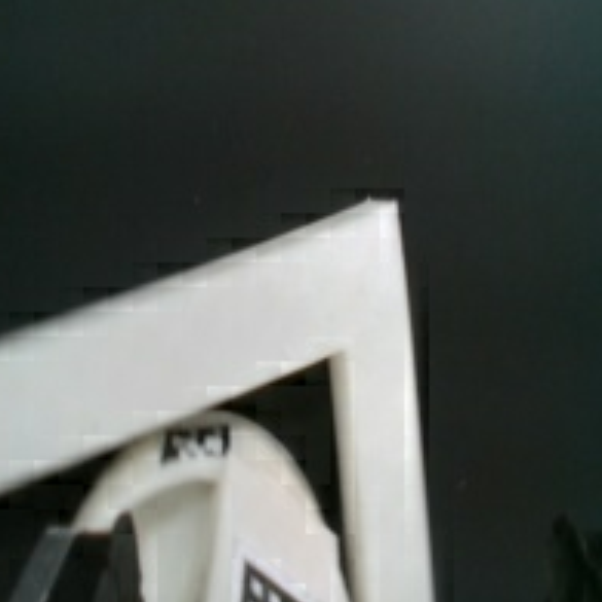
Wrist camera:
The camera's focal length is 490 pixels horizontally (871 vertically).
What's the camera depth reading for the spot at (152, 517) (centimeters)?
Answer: 15.4
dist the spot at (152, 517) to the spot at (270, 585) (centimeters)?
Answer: 5.3
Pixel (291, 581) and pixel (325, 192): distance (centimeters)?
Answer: 7.8
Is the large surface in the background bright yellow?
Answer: No, the background surface is very dark, nearly black.
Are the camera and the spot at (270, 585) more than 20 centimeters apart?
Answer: No.
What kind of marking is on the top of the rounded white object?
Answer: A black-and-white printed pattern
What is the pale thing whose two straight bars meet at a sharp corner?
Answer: Part of a white frame
